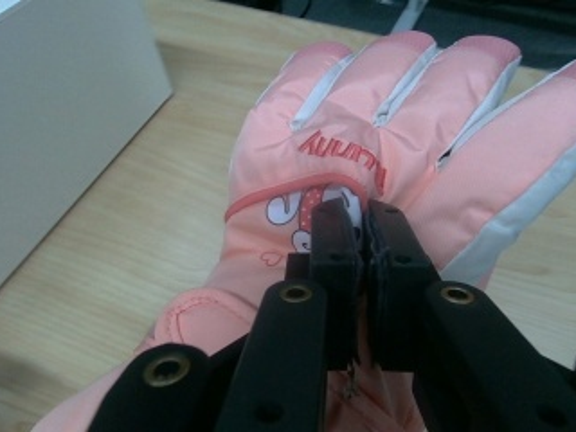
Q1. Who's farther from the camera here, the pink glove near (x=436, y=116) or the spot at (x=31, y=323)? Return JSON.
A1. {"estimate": "spot at (x=31, y=323)"}

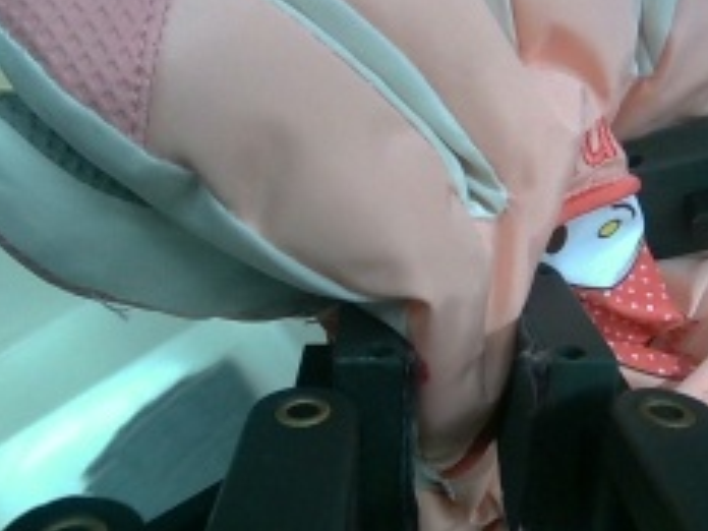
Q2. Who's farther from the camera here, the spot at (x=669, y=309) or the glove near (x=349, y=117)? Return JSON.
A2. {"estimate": "spot at (x=669, y=309)"}

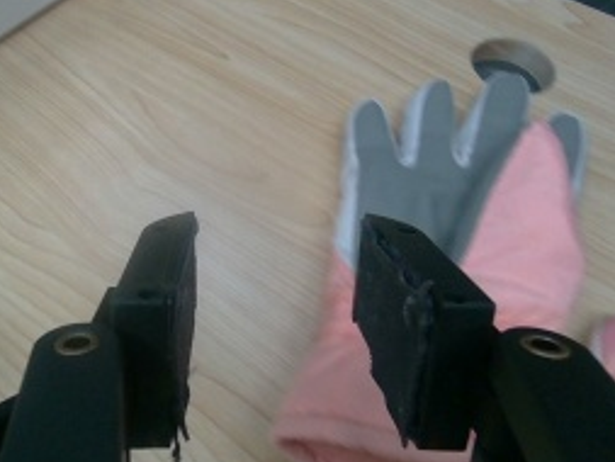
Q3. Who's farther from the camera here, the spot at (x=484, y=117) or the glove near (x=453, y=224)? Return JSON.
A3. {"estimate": "spot at (x=484, y=117)"}

